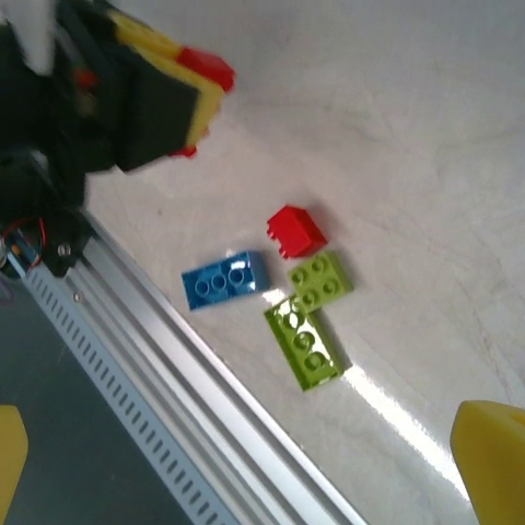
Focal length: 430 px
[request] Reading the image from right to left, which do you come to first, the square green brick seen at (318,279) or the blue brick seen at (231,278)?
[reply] the square green brick
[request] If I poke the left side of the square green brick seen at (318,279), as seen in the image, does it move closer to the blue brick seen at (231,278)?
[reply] no
